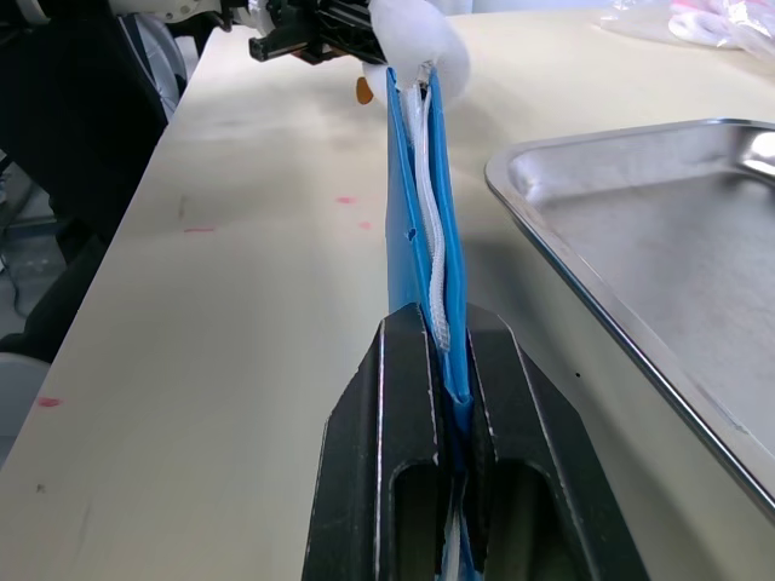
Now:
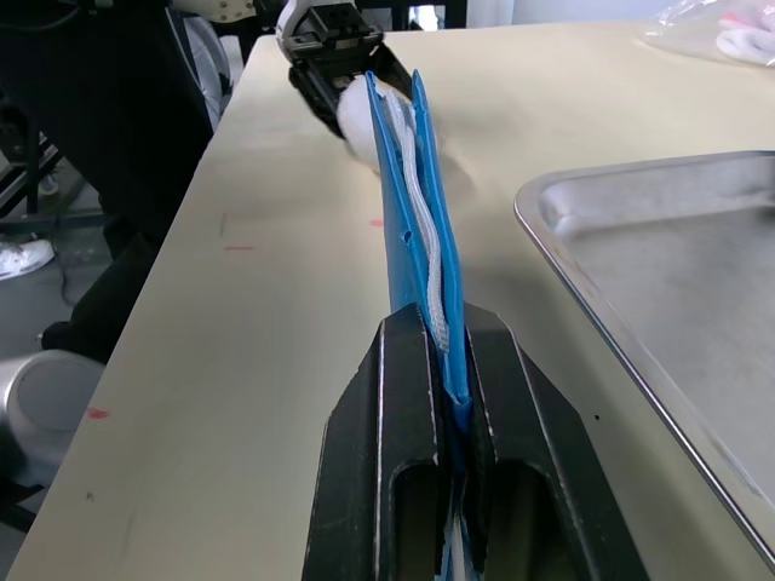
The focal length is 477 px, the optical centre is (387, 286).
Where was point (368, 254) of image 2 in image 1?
[336, 230]
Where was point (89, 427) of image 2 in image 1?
[36, 417]
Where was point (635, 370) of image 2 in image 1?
[614, 324]
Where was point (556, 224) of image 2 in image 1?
[527, 193]
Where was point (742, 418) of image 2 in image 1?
[721, 367]
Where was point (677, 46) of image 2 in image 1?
[631, 30]
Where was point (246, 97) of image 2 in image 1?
[201, 87]
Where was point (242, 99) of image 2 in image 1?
[198, 89]
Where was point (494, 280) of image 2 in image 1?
[467, 248]
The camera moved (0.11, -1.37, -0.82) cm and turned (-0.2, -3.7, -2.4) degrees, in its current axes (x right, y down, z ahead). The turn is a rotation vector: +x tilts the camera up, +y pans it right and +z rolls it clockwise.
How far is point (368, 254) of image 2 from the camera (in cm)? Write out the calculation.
Match in image 1: (336, 230)
Lens distortion: small
With the camera's turn undone = (336, 230) rotated by (0.2, 3.7, 2.4) degrees = (369, 227)
Shift in y = 227 - 254 = -27 px
Pixels from centre = 227 - 286 = -59 px
Depth = (focal length * move down - pixels from centre * move ahead) / shift = (477 * (-1.37) - (-59) * (-0.82)) / (-27) = (-653.49 - 48.38) / (-27) = -701.87 / (-27) = 26.0 cm
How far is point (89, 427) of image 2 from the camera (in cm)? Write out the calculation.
Match in image 1: (36, 417)
Lens distortion: small
With the camera's turn undone = (36, 417) rotated by (0.2, 3.7, 2.4) degrees = (77, 396)
Shift in y = 396 - 427 = -31 px
Pixels from centre = 396 - 286 = 110 px
Depth = (focal length * move down - pixels from centre * move ahead) / shift = (477 * (-1.37) - 110 * (-0.82)) / (-31) = (-653.49 - (-90.2)) / (-31) = -563.29 / (-31) = 18.2 cm
